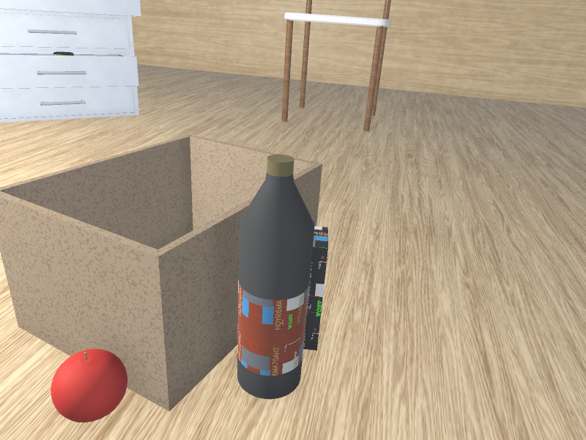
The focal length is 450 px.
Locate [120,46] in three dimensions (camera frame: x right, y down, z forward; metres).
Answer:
(-0.712, -0.715, 1.840)

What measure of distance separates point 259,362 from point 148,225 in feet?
1.360

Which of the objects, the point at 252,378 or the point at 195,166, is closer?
the point at 252,378

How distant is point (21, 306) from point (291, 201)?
447 millimetres

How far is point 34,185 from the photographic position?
2.066 ft

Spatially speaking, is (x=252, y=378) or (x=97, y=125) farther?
(x=97, y=125)

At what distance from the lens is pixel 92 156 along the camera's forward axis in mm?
1431

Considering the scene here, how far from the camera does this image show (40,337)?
0.652m

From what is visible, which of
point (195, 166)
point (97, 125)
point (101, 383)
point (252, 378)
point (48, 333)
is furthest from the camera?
point (97, 125)

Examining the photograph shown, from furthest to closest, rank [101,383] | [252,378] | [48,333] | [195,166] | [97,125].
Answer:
[97,125] > [195,166] > [48,333] > [252,378] > [101,383]

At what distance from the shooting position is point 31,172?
4.154ft

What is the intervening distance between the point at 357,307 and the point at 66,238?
47.3cm

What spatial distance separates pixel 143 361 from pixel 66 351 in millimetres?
163

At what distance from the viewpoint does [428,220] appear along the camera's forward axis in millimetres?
1138

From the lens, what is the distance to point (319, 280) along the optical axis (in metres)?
0.617

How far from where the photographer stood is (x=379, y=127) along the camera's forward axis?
2.076m

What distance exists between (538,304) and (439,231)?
30.7cm

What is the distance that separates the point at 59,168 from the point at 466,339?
1187 mm

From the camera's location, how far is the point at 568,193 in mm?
1401

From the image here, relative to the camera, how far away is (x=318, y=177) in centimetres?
78.3

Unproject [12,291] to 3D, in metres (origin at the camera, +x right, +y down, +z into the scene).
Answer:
(-0.405, 0.103, 0.644)

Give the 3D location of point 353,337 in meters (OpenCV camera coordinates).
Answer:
(0.095, 0.185, 0.702)
